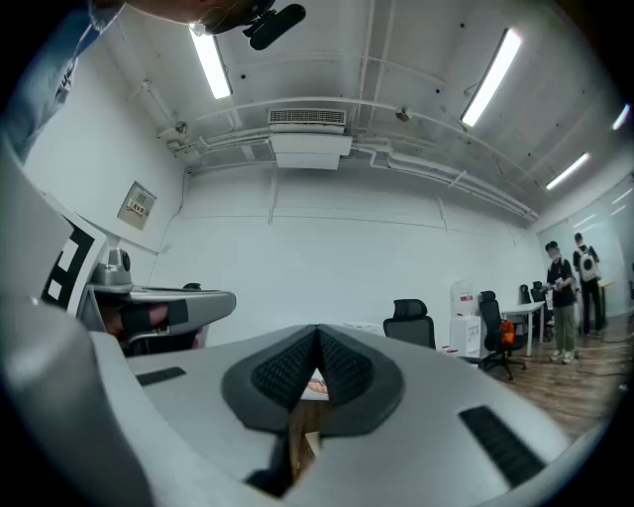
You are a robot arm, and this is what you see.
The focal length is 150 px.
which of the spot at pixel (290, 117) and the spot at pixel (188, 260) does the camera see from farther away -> the spot at pixel (188, 260)
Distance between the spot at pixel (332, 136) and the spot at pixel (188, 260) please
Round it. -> roughly 2.2 m
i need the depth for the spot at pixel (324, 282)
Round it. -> roughly 1.4 m
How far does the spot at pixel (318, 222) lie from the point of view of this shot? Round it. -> roughly 1.6 m
